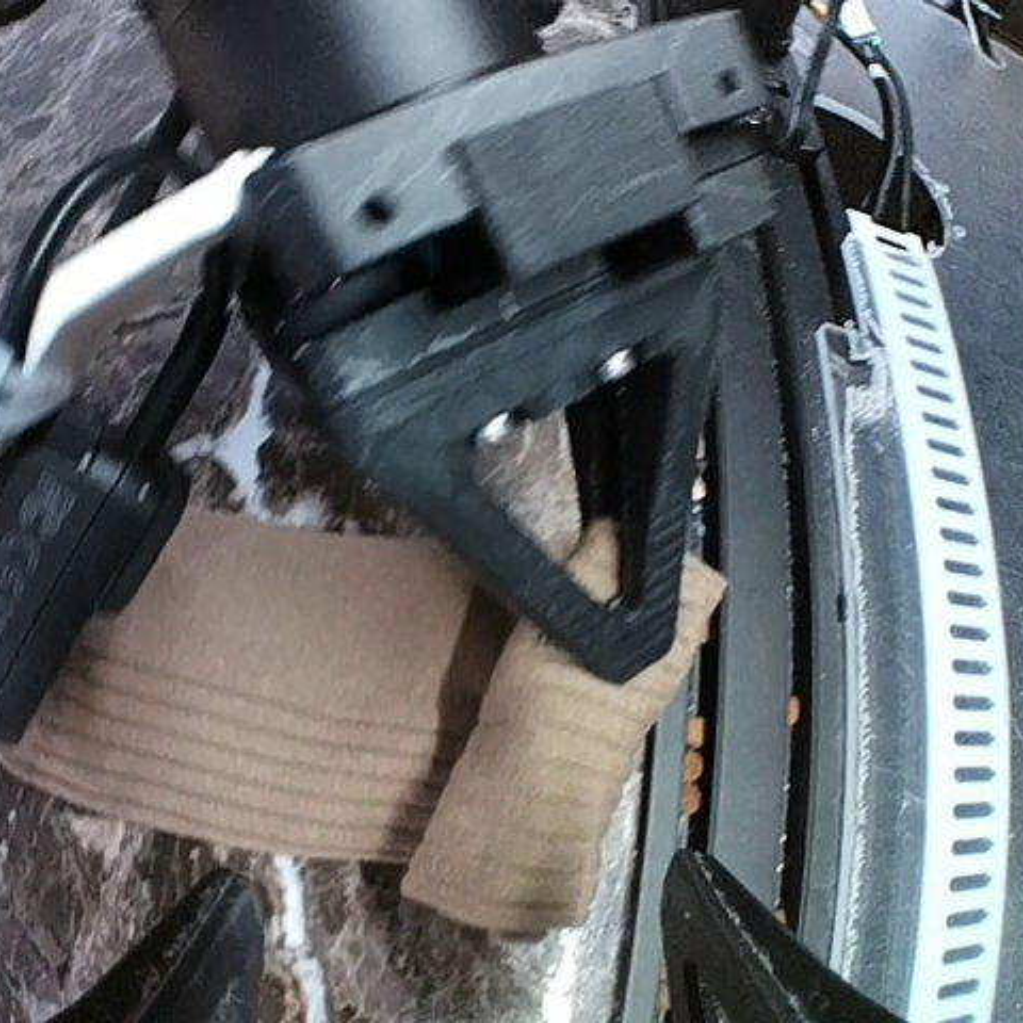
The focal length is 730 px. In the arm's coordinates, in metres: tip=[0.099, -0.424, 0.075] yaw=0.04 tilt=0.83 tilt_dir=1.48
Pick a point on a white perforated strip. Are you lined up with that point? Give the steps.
White perforated strip: pixel (898, 293)
Where the gripper would land if lowered straight down: (434, 877)
Offset right in the picture ≈ 0.182 m
Offset up in the picture ≈ 0.182 m
Picture right, in the arm's axes = (cos(yaw), sin(yaw)) = (cos(0.04), sin(0.04)) = (0.999, 0.040)
Picture up, in the arm's axes = (-sin(yaw), cos(yaw)) = (-0.040, 0.999)
Move = offset right × picture right + offset up × picture up = 0.182 × (0.999, 0.040) + 0.182 × (-0.040, 0.999) = (0.175, 0.189) m
Goal = tip + move = (0.099, -0.424) + (0.175, 0.189) = (0.274, -0.235) m
Distance to move = √(0.175² + 0.189²) = 0.258 m
Lined up (within 0.02 m)? 0.258 ≥ 0.02, so no
